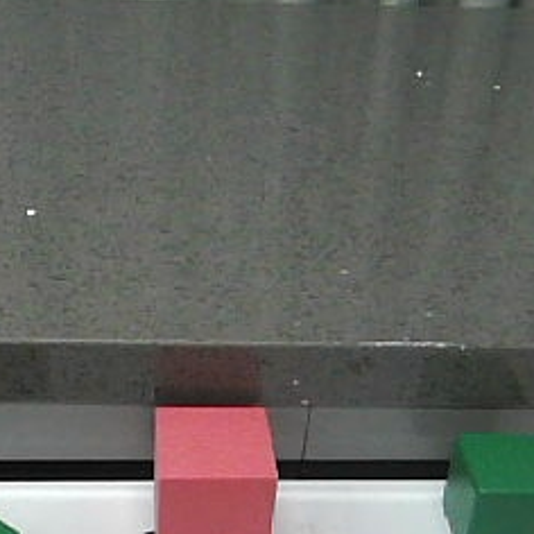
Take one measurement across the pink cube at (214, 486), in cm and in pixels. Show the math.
Physical size ≈ 5.8 cm
Edges: (157, 486), (274, 486)
Size in the image = 274 − 157 = 117 px
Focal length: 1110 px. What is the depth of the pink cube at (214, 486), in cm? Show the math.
Distance from the camera = focal length × physical size / size in the image = 1110 × 5.8 / 117 = 55.0 cm
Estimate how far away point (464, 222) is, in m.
0.701
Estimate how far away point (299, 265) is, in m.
0.649
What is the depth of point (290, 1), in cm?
110.9
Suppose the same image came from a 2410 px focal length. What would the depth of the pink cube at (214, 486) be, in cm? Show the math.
Distance from the camera = focal length × physical size / size in the image = 2410 × 5.8 / 117 = 119.5 cm
